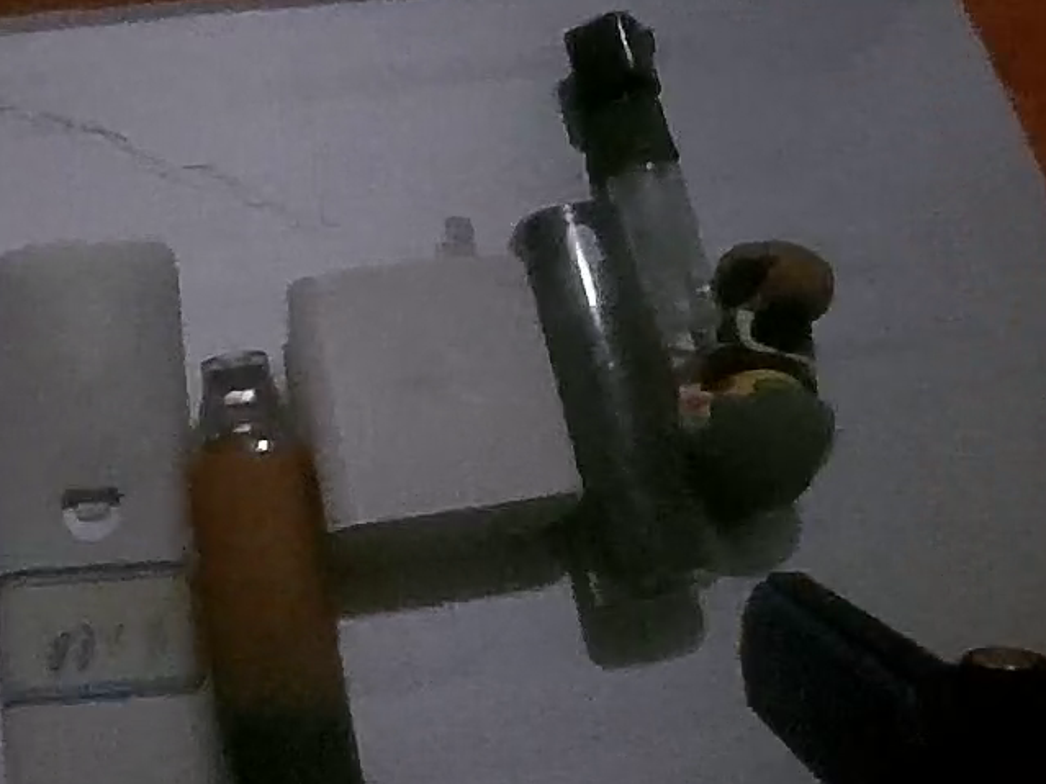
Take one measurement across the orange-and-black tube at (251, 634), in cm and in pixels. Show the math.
Actual span ≈ 2.9 cm
Edge pixels: (199, 643), (336, 622)
Apparent span = √((336 - 199)² + (643 - 622)²) = 139 px
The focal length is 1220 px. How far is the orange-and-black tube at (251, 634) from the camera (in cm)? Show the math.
Depth = focal length · actual span / apparent span = 1220 · 2.9 / 139 = 25.5 cm
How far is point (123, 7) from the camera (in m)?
0.33
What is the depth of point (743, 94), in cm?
33.1
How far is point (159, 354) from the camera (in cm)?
27.1
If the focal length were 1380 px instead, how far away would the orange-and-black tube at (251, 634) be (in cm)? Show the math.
Depth = focal length · actual span / apparent span = 1380 · 2.9 / 139 = 28.8 cm
